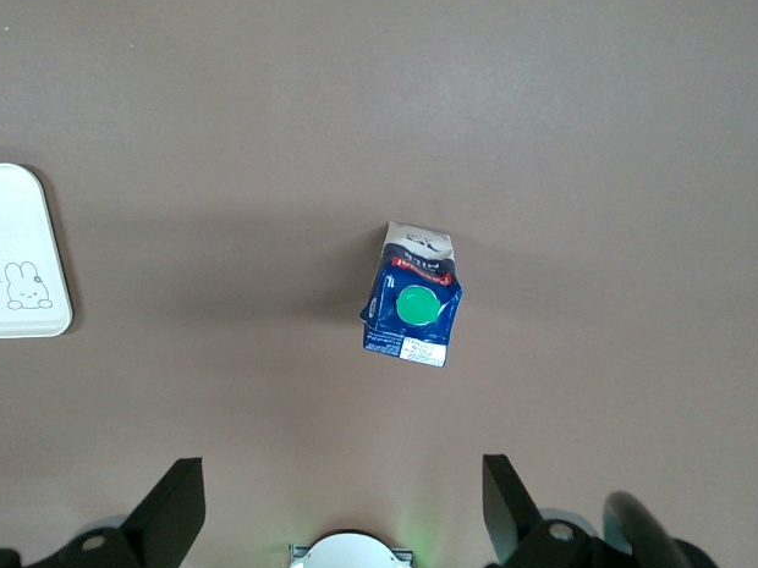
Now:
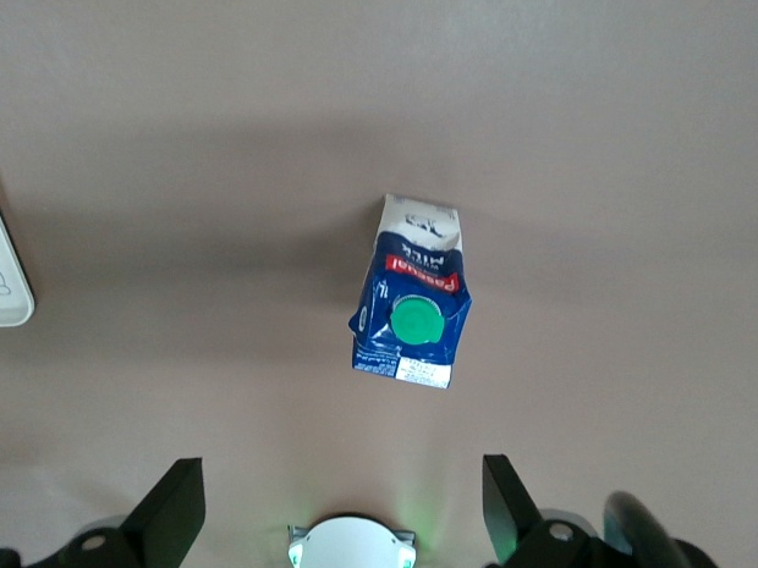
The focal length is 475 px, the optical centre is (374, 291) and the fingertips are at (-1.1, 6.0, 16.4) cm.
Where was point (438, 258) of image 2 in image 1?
[434, 264]
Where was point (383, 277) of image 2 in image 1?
[390, 272]
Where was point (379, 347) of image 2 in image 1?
[386, 329]
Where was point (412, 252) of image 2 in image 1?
[413, 258]
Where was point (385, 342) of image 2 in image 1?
[391, 324]
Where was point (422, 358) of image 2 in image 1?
[422, 338]
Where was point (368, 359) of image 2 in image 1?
[377, 340]
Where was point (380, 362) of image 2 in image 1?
[387, 342]
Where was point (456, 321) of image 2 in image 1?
[450, 308]
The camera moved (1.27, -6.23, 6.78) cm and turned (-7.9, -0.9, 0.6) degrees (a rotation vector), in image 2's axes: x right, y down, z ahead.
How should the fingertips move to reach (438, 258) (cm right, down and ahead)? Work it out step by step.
Match in image 1: (434, 264)
Lens distortion: small
With the camera's turn undone = (434, 264) rotated by (7.9, 0.9, -0.6) degrees = (442, 197)
Parallax in y = 197 - 258 = -61 px
Pixels from centre = 197 - 291 = -94 px
Depth = (focal length * move down - pixels from centre * move ahead) / parallax = (475 * (-6.23) - (-94) * 6.78) / (-61) = (-2959.25 - (-637.32)) / (-61) = -2321.93 / (-61) = 38.1 cm
Right of the camera = (x - centre x) * depth / focal length = (438 - 374) * 38.1 / 475 = 5.1 cm
Down from the camera = (y - centre y) * depth / focal length = (258 - 291) * 38.1 / 475 = -2.6 cm
Offset = (right, down, depth) - fingertips = (5.1, -2.6, 38.1) - (-1.1, 6.0, 16.4) = (6.2, -8.6, 21.7) cm
Between the fingers? no
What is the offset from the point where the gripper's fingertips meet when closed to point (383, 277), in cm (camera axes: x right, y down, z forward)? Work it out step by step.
Match in image 1: (390, 272)
Lens distortion: small
With the camera's turn undone = (390, 272) rotated by (7.9, 0.9, -0.6) degrees = (397, 205)
Parallax in y = 205 - 277 = -72 px
Pixels from centre = 205 - 291 = -86 px
Depth = (focal length * move down - pixels from centre * move ahead) / parallax = (475 * (-6.23) - (-86) * 6.78) / (-72) = (-2959.25 - (-583.08)) / (-72) = -2376.17 / (-72) = 33.0 cm
Right of the camera = (x - centre x) * depth / focal length = (383 - 374) * 33.0 / 475 = 0.6 cm
Down from the camera = (y - centre y) * depth / focal length = (277 - 291) * 33.0 / 475 = -1.0 cm
Offset = (right, down, depth) - fingertips = (0.6, -1.0, 33.0) - (-1.1, 6.0, 16.4) = (1.7, -7.0, 16.6) cm
Between the fingers? no
